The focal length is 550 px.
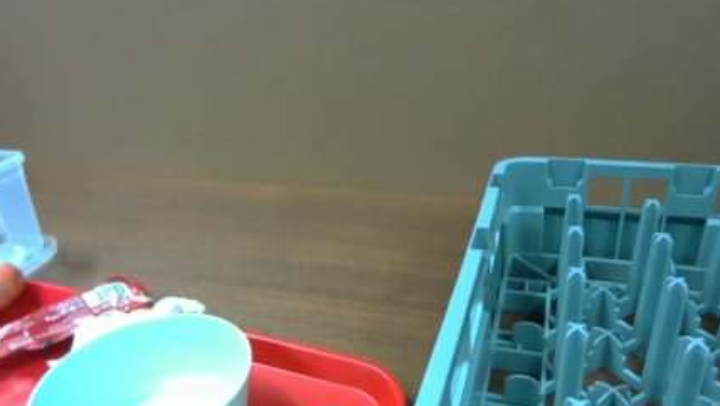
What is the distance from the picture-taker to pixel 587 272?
0.428 metres

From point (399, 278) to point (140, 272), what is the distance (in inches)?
9.86

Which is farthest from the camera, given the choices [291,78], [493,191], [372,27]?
[291,78]

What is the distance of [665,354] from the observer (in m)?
0.297

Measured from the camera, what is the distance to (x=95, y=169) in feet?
2.711

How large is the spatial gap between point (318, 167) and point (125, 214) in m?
0.235

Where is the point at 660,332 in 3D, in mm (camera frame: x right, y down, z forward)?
(172, 74, 295)

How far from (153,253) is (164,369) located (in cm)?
22.4

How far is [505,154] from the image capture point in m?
0.596

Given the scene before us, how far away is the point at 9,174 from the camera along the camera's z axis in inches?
20.90

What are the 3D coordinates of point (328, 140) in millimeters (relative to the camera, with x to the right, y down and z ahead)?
(-36, -74, 668)

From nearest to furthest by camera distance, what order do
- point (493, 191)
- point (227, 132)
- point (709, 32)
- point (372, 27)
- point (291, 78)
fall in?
point (493, 191), point (709, 32), point (372, 27), point (291, 78), point (227, 132)

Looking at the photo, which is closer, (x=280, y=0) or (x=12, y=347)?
(x=12, y=347)

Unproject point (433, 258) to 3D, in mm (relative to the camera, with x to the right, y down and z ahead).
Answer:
(70, 53, 512)

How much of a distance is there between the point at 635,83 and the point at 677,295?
0.310m

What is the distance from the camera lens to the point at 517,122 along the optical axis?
57.8 centimetres

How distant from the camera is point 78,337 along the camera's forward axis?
38.6 cm

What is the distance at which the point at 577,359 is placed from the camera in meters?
0.248

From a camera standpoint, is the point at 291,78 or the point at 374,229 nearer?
the point at 374,229

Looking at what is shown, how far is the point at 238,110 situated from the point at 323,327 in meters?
0.366

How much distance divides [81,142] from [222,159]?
23.3 centimetres

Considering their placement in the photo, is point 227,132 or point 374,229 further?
point 227,132

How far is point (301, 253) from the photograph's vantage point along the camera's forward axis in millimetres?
541
